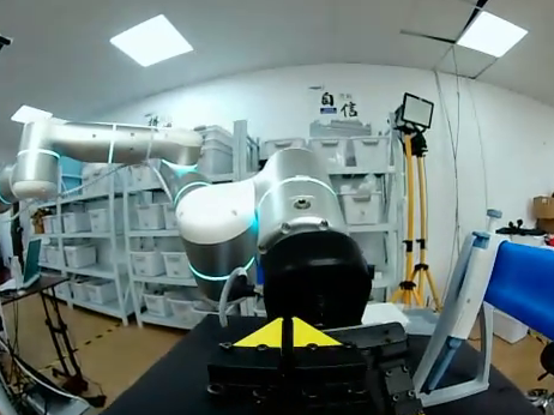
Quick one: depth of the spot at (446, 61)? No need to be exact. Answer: 75 in
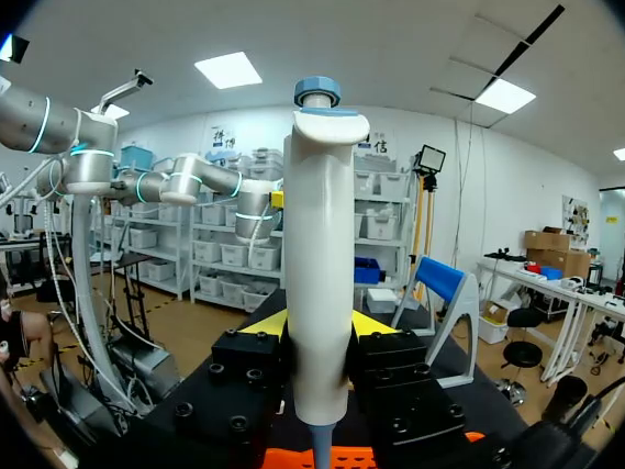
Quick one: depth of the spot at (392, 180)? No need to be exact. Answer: 83 in
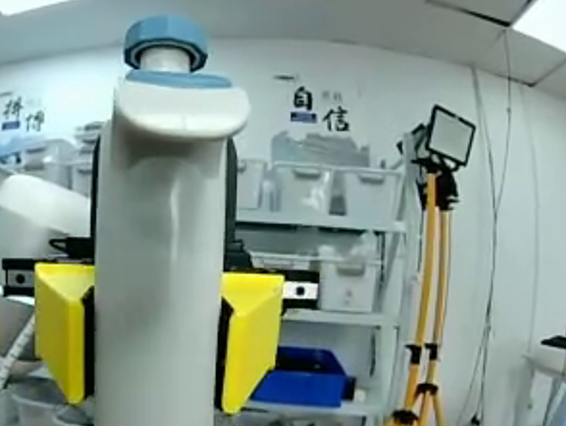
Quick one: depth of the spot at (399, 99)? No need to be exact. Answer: 100 in
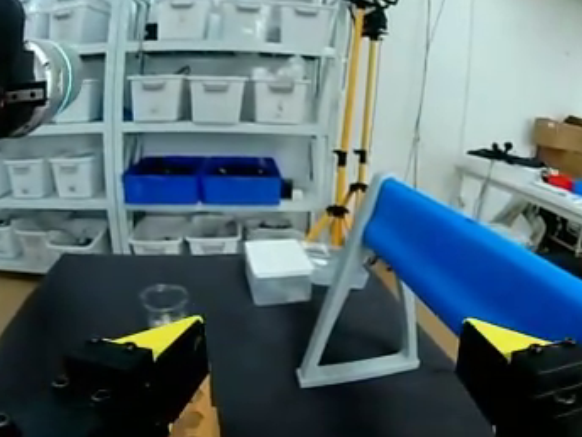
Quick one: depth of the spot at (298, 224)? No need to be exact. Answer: 97 in
